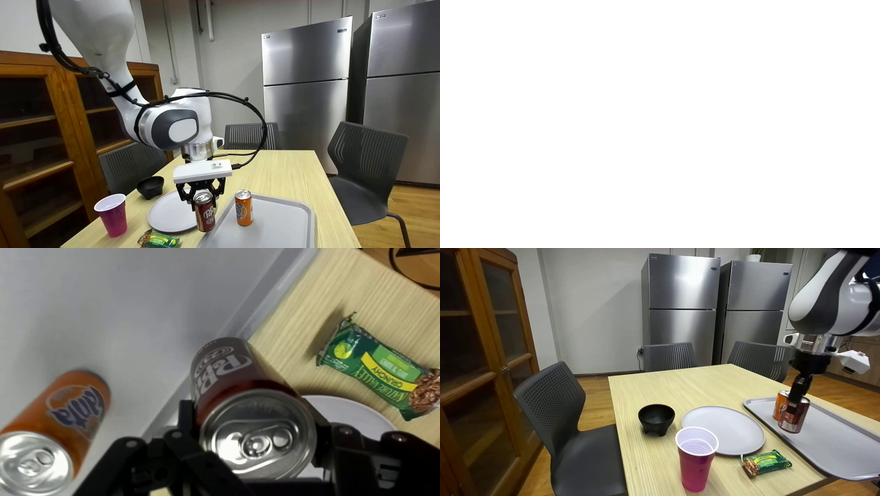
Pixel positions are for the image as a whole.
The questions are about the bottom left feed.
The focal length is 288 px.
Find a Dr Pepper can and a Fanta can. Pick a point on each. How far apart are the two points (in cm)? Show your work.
Dr Pepper can: pixel (225, 368), depth ~ 16.0 cm
Fanta can: pixel (69, 412), depth ~ 20.3 cm
Difference in the image plane ~ 10.8 cm
Depth difference = 20.3 - 16.0 = 4.3 cm
Straight-line distance = sqrt(difference in the image plane**2 + depth difference**2) = sqrt(10.8**2 + 4.3**2) = 11.6 cm
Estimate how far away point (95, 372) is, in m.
0.269
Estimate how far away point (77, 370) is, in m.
0.267
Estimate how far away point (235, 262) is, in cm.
23.6
